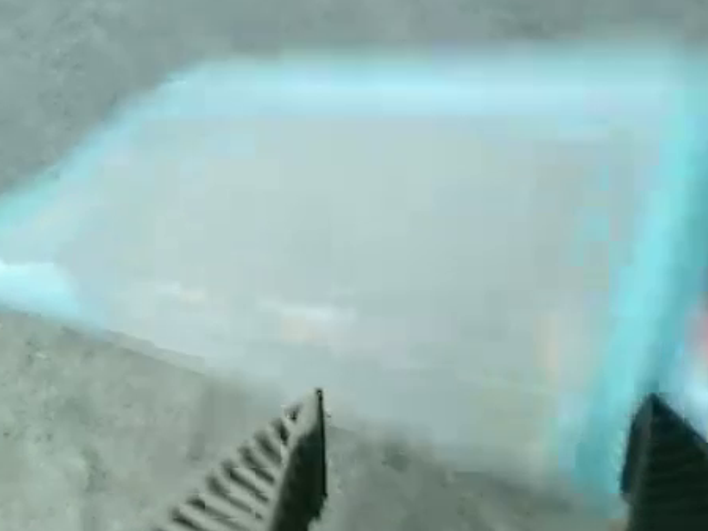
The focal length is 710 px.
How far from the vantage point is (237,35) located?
1.040ft

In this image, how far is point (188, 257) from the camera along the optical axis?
0.257 meters

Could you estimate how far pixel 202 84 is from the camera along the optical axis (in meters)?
0.303

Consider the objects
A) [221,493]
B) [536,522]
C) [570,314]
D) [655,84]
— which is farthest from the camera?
[655,84]

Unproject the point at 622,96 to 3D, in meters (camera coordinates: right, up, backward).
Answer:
(0.098, 0.062, -0.258)

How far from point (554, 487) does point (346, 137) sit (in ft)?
0.485

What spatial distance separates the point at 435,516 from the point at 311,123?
15.6 cm

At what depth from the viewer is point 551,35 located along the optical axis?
28.1 centimetres

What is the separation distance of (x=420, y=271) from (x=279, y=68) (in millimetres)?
118

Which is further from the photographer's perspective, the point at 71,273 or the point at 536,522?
the point at 71,273

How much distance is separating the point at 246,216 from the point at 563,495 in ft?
0.473

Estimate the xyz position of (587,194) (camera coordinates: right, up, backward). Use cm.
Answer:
(7.9, 2.4, -23.9)

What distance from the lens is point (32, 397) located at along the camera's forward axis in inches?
9.36

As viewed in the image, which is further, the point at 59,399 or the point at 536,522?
the point at 59,399

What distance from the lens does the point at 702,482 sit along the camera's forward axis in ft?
0.303

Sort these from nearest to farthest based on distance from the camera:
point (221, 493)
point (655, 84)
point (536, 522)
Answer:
1. point (221, 493)
2. point (536, 522)
3. point (655, 84)

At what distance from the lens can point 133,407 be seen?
9.03 inches

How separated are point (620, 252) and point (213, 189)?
0.484 feet

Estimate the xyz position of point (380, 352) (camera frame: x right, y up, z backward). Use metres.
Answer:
(0.008, -0.027, -0.223)

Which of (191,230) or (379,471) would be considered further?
(191,230)

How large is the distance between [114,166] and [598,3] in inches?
7.96

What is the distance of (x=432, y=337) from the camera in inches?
8.73

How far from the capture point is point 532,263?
22.8cm
